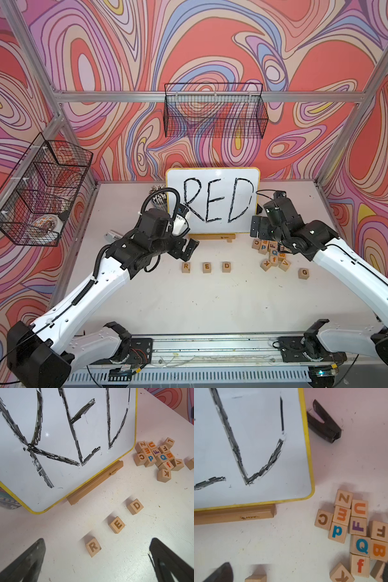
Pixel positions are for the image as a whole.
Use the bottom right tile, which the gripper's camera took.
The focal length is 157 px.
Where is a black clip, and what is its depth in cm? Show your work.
Position in the image: (323, 426)
Edges: (312, 430), (330, 416)
Size in the image = √((330 - 312)² + (430 - 416)²) = 23 px
Actual size ≈ 5.1 cm
Depth = focal length · actual size / size in the image = 157 · 5.1 / 23 = 34.8 cm
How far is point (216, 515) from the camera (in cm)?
29.3
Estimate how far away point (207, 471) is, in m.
0.25
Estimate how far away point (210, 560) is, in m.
0.32
